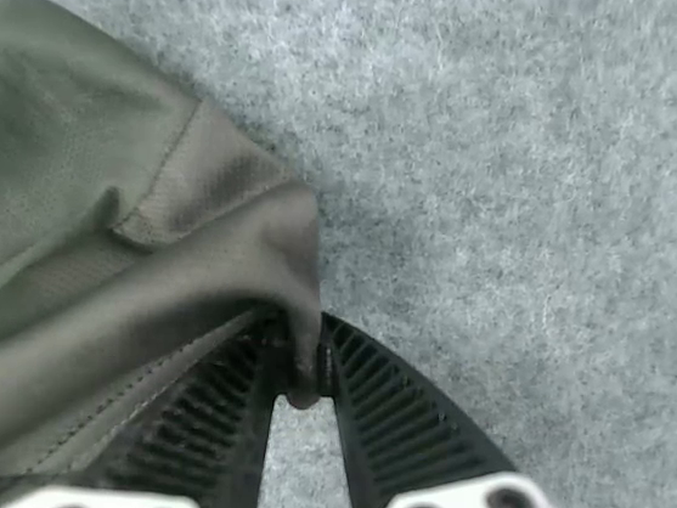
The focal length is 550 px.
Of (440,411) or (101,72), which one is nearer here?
(440,411)

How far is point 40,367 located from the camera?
5.16 inches

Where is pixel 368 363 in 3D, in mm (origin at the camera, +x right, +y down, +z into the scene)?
(6, 22, 112)

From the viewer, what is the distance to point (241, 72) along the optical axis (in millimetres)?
136

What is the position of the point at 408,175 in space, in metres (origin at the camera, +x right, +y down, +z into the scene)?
(0.018, -0.020, 0.143)

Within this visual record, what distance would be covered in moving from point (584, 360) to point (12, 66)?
0.163 metres

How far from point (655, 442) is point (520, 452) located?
41 millimetres

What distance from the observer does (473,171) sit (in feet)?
0.477

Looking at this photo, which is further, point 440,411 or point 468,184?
point 468,184

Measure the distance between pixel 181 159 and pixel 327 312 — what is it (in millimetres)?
53

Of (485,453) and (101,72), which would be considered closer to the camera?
(485,453)

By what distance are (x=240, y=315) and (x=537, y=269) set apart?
0.264 ft

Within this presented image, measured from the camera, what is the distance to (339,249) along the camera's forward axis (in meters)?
0.143

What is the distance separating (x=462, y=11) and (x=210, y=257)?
8.8cm

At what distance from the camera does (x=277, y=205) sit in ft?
0.442

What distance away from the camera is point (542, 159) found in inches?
5.81

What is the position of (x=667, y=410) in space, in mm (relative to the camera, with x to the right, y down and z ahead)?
(95, 45, 160)

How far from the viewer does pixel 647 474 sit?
0.161 metres

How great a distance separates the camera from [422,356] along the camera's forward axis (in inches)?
5.87

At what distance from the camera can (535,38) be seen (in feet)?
0.470

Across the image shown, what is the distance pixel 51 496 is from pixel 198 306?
2.42 inches
